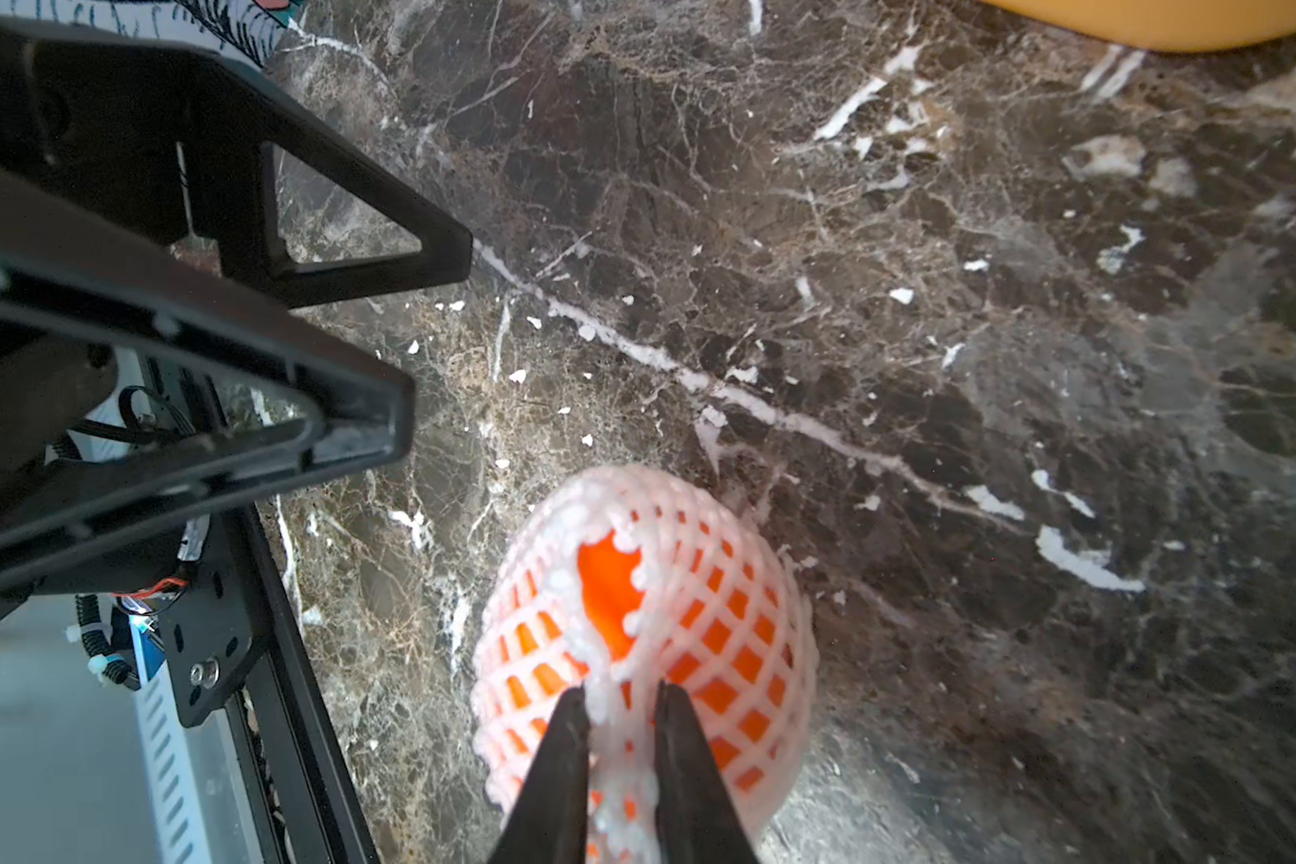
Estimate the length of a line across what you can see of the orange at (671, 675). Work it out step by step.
Real size ≈ 7.0 cm
Edge pixels: (482, 628), (808, 709)
Apparent size = √((808 − 482)² + (709 − 628)²) = 336 px
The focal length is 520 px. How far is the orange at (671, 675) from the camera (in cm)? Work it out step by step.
Depth = focal length × real size ÷ apparent size = 520 × 7.0 ÷ 336 = 10.8 cm
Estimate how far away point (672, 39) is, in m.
0.22
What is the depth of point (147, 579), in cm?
28.0
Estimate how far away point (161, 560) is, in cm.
27.9
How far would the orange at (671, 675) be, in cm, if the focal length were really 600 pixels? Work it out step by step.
Depth = focal length × real size ÷ apparent size = 600 × 7.0 ÷ 336 = 12.5 cm
